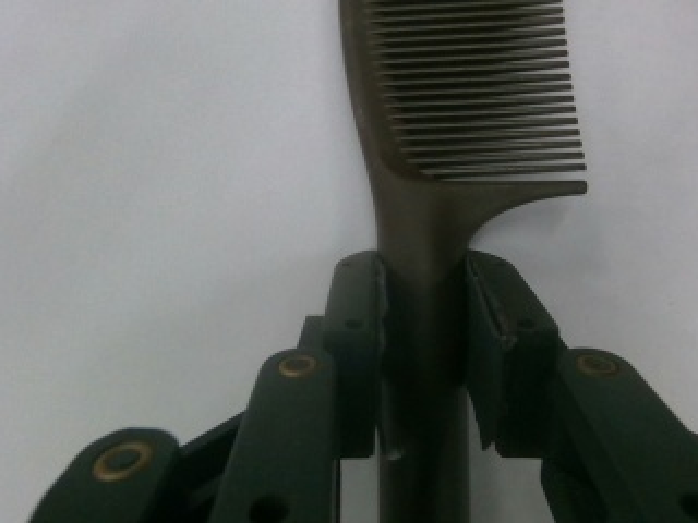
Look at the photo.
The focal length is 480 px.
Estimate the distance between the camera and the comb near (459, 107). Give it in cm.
8.8 centimetres

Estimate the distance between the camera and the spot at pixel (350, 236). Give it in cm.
11.2 centimetres

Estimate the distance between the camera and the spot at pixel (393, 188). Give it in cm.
8.6 centimetres

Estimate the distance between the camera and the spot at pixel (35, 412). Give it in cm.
11.2 centimetres

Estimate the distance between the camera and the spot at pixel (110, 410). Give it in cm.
11.1 centimetres

